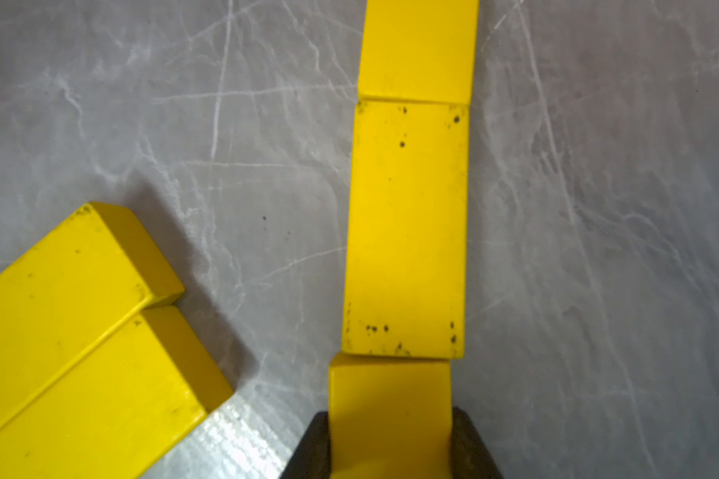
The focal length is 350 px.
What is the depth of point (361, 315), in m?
0.088
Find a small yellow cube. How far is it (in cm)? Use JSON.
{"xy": [391, 413], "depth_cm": 8.7}
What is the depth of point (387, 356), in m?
0.092
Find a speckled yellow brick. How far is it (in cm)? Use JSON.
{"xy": [406, 226], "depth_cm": 9.1}
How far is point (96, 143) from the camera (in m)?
0.110
